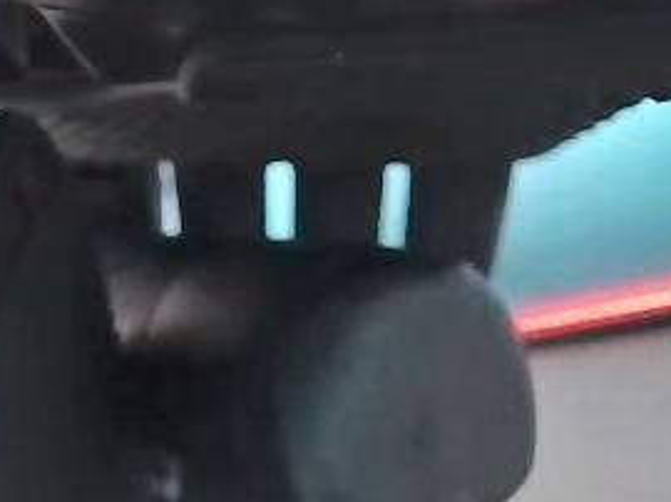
Pixel (528,431) and pixel (88,224): which is further from the camera?
[A] pixel (88,224)
[B] pixel (528,431)
-> [B] pixel (528,431)
Give an estimate of the distance between pixel (33,65) and pixel (73,468).
[A] 0.035 meters
[B] 0.017 meters
-> [A] 0.035 meters
Find the depth of pixel (406,105).
[A] 0.065 meters
[B] 0.031 meters
-> [A] 0.065 meters
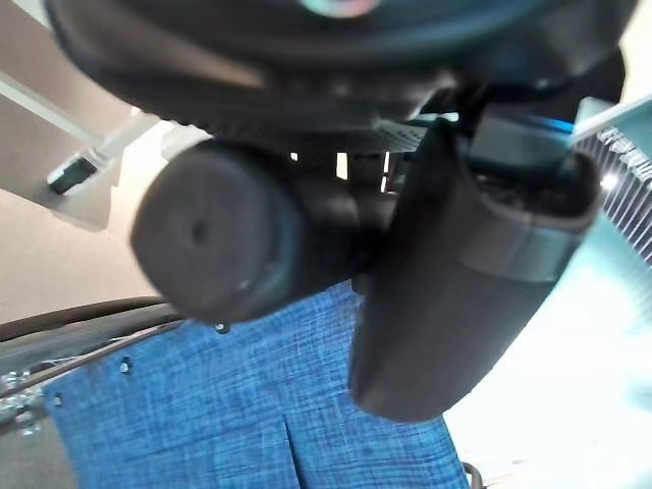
Pixel (376,215) and pixel (375,86): which is further from the camera?
[A] pixel (375,86)
[B] pixel (376,215)
-> [B] pixel (376,215)
Give an estimate of the distance between pixel (375,86) and pixel (376,215).
[A] 0.011 meters
[B] 0.046 meters
[C] 0.018 meters
[D] 0.029 meters
-> [D] 0.029 meters
Find the depth of pixel (517,37).
[A] 0.011 meters
[B] 0.043 meters
[C] 0.085 meters
[D] 0.021 meters
-> [B] 0.043 meters
